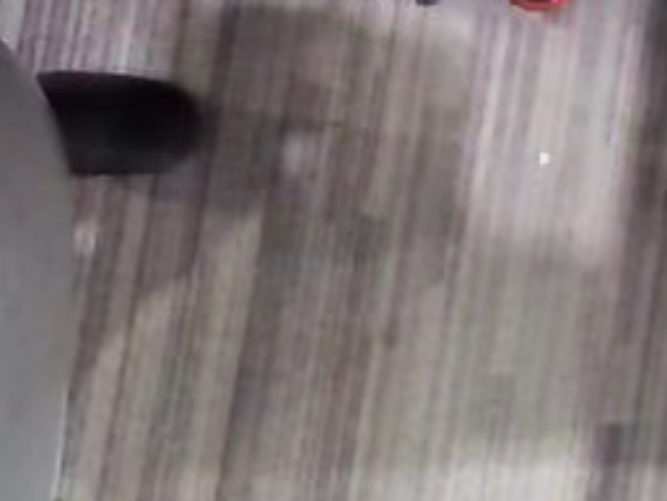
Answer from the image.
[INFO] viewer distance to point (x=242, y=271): 24.1 in
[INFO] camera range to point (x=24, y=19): 21.8 in
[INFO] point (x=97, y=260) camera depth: 23.3 in
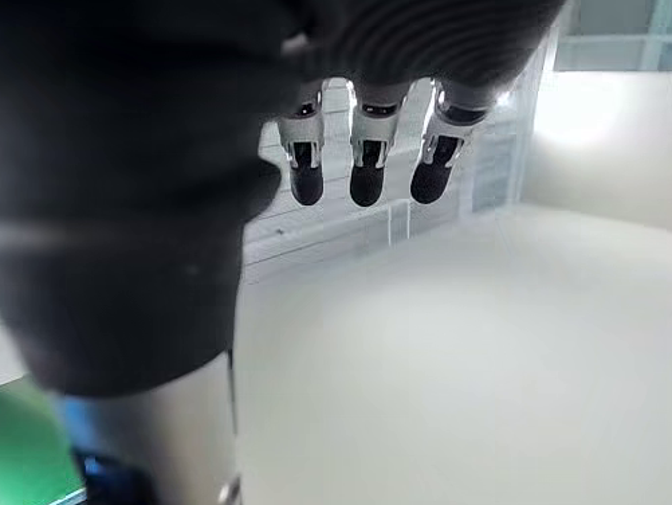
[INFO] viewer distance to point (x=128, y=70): 1.9 in
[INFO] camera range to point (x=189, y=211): 2.3 in
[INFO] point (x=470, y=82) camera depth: 3.6 in
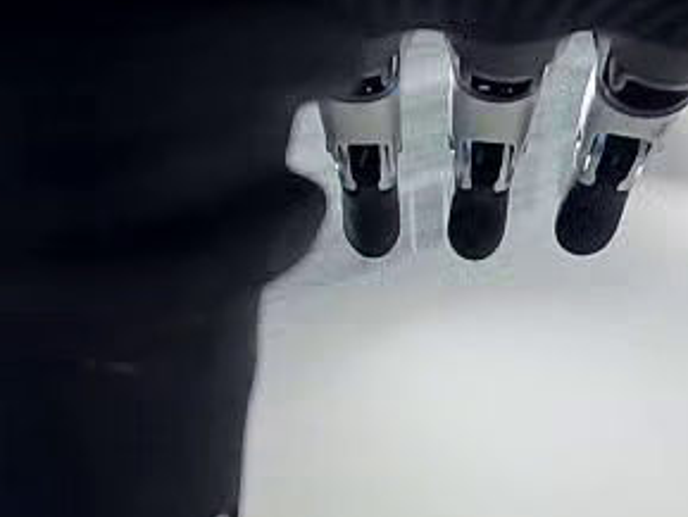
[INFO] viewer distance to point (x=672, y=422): 35.7 in
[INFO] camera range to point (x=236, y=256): 2.8 in
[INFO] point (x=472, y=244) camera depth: 7.4 in
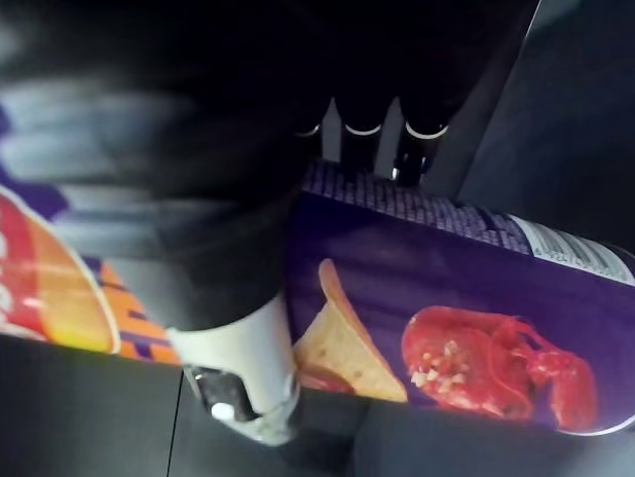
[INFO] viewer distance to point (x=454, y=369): 3.5 in
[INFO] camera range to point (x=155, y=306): 2.4 in
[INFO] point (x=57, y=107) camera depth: 1.6 in
